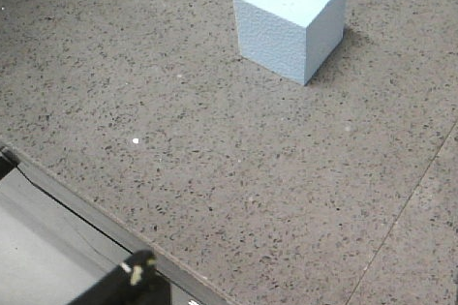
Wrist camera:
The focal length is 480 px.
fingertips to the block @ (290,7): 24.0 centimeters
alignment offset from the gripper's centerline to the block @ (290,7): 1.2 centimeters to the left, 4.8 centimeters up
